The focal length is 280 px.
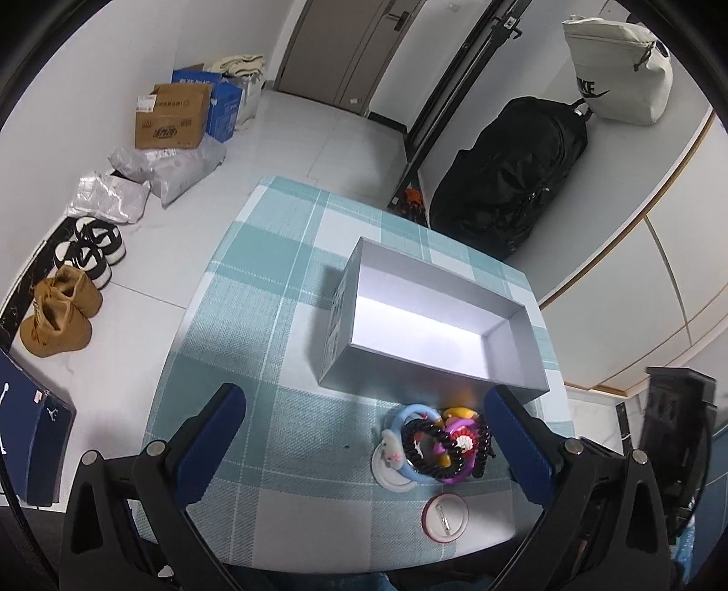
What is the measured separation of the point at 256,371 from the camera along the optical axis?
7.03 inches

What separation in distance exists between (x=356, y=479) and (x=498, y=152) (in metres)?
0.593

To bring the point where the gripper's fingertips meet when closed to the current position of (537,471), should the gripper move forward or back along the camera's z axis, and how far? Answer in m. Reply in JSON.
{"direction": "back", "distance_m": 0.071}

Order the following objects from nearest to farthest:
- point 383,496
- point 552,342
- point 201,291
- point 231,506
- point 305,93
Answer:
1. point 231,506
2. point 383,496
3. point 201,291
4. point 552,342
5. point 305,93

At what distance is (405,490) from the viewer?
165 millimetres

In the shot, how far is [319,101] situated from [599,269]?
95.27 inches

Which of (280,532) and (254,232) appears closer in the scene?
(280,532)

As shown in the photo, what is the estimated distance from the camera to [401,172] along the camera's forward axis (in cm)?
152.1

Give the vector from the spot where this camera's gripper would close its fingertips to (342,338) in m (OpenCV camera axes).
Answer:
(-0.012, -0.018, 0.034)

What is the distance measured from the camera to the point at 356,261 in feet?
0.644

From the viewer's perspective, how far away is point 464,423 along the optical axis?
18.6 centimetres

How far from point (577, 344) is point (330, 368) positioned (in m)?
0.761

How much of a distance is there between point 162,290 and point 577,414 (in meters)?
1.648

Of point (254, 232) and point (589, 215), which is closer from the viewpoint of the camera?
point (254, 232)

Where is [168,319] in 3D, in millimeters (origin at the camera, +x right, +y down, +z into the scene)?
(-471, 22, 560)

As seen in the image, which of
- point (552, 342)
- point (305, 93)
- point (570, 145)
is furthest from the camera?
point (305, 93)

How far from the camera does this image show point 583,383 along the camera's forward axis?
840 millimetres

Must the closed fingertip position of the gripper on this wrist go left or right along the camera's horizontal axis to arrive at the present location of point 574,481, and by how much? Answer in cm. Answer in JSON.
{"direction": "right", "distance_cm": 5.3}

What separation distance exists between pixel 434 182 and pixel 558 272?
2.825 ft

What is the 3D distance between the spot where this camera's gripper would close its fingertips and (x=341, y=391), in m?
0.071

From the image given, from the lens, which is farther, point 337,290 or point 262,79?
point 262,79

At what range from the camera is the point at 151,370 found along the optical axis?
0.482 m

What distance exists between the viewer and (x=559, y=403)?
0.284m

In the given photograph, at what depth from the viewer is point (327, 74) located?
1690mm

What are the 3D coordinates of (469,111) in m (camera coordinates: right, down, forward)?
(0.456, -0.851, 0.916)

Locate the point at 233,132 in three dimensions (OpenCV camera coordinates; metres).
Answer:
(-0.645, -0.882, 1.082)
